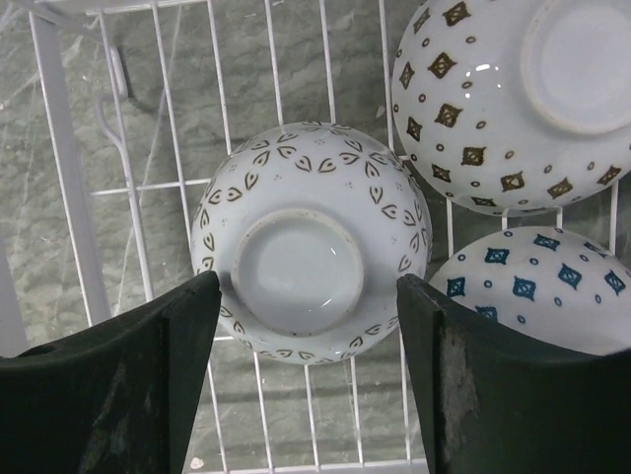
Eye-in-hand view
<question>Estimate the true distance between the spot at column 120, row 259 and the spot at column 240, row 20. Roughly is fine.</question>
<answer>17cm</answer>
<question>Range to the spot at column 240, row 20? Roughly is fine.</question>
<answer>22cm</answer>
<question>Which has the larger depth value, the spot at column 120, row 259 or the spot at column 526, row 299?</question>
<answer>the spot at column 120, row 259</answer>
<question>Tell me how far into the scene the spot at column 607, row 77 sits, measured from the camera. Roughly is fine.</question>
<answer>12cm</answer>
